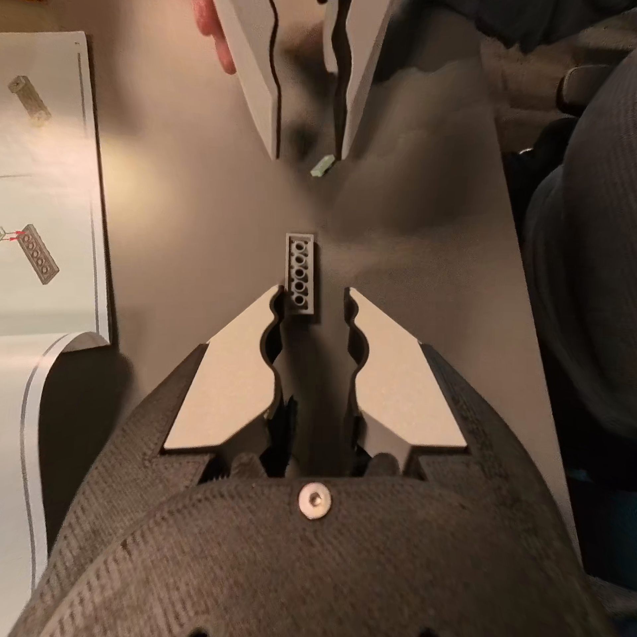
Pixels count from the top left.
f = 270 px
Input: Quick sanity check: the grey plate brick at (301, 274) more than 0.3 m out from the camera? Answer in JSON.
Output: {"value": false}
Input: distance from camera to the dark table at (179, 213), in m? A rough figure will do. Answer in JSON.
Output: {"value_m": 0.16}
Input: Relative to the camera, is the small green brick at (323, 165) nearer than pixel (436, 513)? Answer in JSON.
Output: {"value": false}
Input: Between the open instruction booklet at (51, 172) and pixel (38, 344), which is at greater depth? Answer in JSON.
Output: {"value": "open instruction booklet at (51, 172)"}
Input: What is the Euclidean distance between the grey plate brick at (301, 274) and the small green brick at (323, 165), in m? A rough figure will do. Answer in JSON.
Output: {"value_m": 0.07}
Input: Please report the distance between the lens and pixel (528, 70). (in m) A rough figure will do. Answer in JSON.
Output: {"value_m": 1.24}
